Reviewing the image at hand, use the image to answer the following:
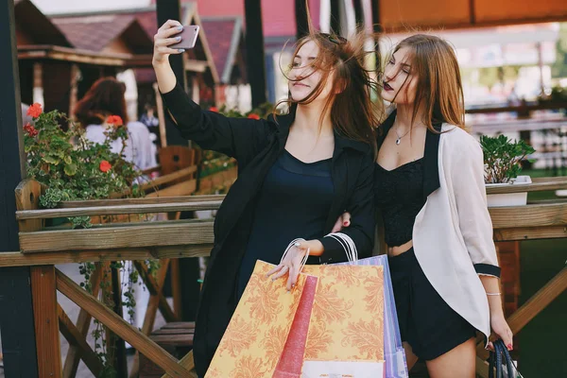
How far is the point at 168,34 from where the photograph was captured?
2.30 meters

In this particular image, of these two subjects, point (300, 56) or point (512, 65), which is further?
point (512, 65)

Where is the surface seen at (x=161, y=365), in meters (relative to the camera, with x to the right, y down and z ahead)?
(-0.49, 0.71, 3.18)

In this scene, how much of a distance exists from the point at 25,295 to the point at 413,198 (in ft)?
5.42

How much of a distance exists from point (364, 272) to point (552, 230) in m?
1.09

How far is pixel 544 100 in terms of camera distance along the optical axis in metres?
12.3

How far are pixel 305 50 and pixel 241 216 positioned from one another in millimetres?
565

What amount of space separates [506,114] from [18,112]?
15.7m

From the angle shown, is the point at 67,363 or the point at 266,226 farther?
the point at 67,363

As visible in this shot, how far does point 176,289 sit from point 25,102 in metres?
3.82

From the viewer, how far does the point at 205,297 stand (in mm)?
2578

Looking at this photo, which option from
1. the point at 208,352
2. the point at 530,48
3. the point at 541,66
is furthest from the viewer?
the point at 530,48

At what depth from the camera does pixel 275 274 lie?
7.22ft

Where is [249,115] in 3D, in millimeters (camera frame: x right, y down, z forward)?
(-301, -639, 6891)

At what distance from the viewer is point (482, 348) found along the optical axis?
3.12m

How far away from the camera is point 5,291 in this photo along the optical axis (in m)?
3.18

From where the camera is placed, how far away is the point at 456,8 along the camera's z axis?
40.1 ft

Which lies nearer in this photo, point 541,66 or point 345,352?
point 345,352

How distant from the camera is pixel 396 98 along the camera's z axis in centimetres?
253

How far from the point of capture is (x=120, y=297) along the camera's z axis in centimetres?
434

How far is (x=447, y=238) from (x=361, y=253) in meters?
0.27

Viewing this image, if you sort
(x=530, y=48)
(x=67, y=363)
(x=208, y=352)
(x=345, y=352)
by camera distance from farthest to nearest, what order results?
1. (x=530, y=48)
2. (x=67, y=363)
3. (x=208, y=352)
4. (x=345, y=352)

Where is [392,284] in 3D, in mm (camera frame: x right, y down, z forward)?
(350, 308, 2531)
